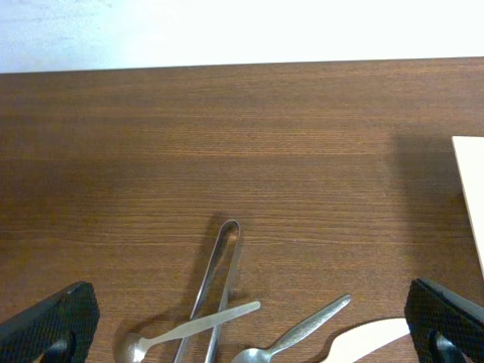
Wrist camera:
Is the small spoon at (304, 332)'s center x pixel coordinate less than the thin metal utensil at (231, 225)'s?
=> No.
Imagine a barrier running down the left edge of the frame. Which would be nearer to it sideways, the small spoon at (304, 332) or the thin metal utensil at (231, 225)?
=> The thin metal utensil.
